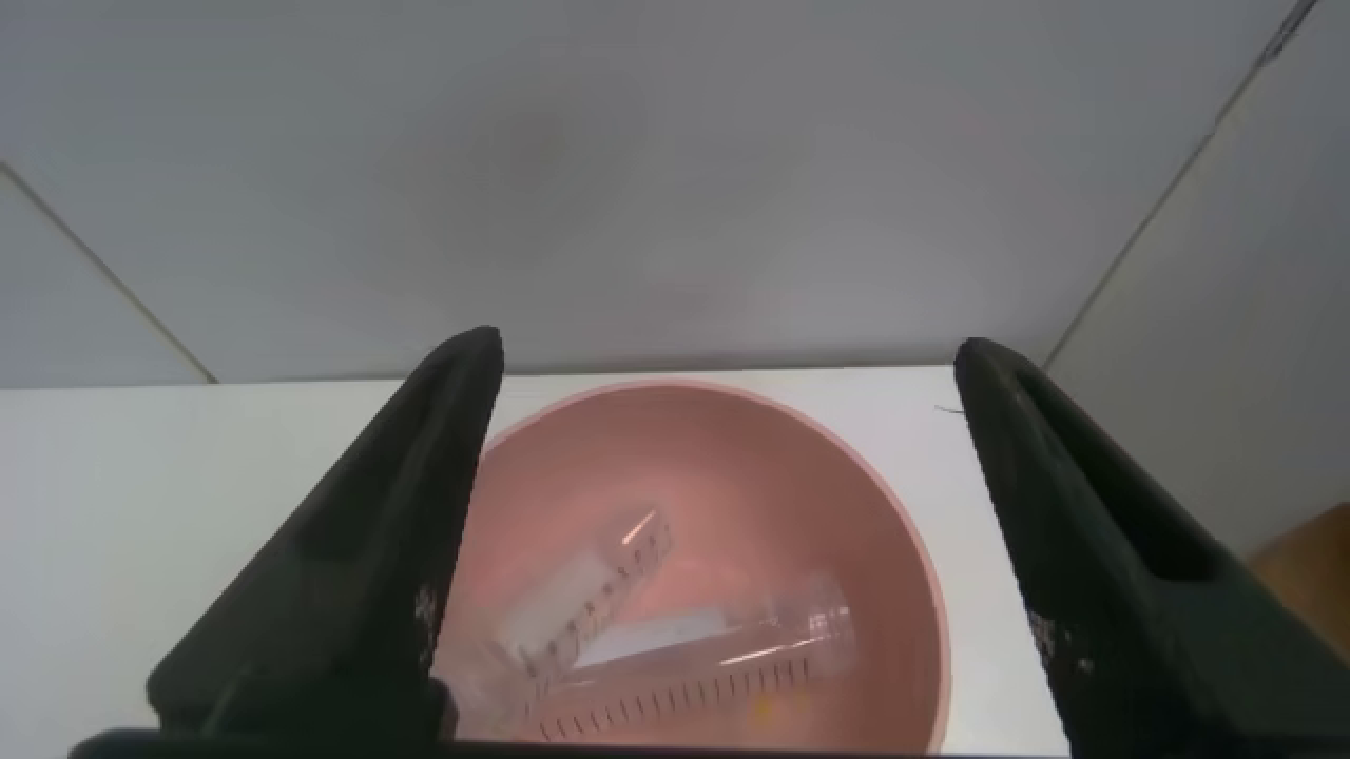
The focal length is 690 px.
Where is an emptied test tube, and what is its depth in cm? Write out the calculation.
Position in the image: (678, 665)
Edges: (543, 700), (849, 621)
Apparent size = √((849 - 543)² + (700 - 621)²) = 316 px
True size ≈ 10.3 cm
Distance = focal length · true size / apparent size = 690 · 10.3 / 316 = 22.5 cm
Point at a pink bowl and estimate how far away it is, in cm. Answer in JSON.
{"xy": [781, 504], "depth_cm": 23.9}
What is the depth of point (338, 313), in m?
0.29
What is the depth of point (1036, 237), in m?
0.26
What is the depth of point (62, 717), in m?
0.24
